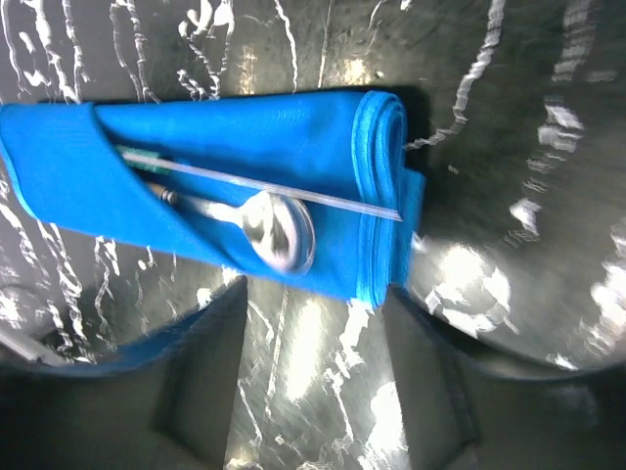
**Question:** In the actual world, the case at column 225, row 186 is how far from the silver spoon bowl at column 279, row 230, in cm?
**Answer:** Approximately 3.9 centimeters.

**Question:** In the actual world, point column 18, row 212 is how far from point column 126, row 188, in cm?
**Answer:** Approximately 18.9 centimeters.

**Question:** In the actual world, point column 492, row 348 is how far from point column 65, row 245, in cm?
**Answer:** Approximately 33.0 centimeters.

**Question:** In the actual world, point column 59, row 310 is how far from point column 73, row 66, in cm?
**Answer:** Approximately 25.1 centimeters.

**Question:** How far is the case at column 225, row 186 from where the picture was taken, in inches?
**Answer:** Approximately 7.2 inches.

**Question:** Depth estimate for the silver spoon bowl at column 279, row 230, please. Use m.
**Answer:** Approximately 0.165 meters.

